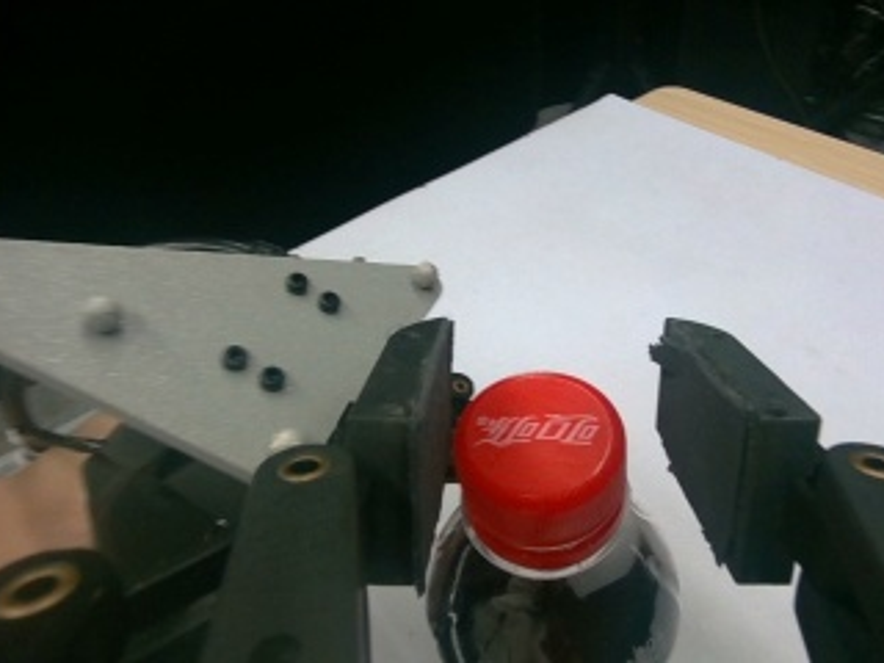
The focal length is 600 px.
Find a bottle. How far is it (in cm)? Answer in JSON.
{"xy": [584, 545], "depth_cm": 9.0}
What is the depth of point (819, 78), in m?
1.553
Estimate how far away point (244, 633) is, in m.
0.048
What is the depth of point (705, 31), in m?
1.363
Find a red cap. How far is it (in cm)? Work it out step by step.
Location: (540, 426)
Opposite edges: (535, 373), (545, 569)
Apparent size = sqrt((545 - 535)^2 + (569 - 373)^2) = 196 px
Physical size: about 3.0 cm
Depth = focal length * physical size / apparent size = 600 * 3.0 / 196 = 9.2 cm
